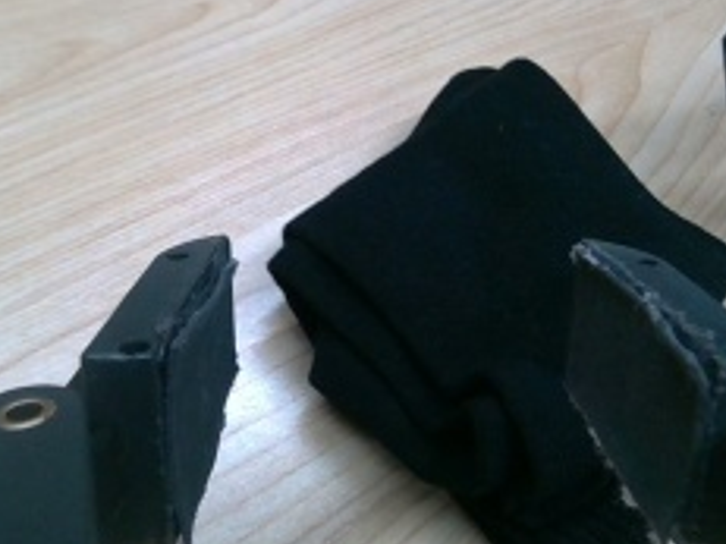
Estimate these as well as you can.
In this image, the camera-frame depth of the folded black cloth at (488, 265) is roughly 152 millimetres.
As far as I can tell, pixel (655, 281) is 81 millimetres from the camera.
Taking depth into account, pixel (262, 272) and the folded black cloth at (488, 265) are 57 millimetres apart.
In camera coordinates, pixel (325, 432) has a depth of 150 millimetres.
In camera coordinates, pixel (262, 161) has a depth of 195 millimetres.
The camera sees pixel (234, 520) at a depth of 135 millimetres.
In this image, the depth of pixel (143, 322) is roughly 70 millimetres.
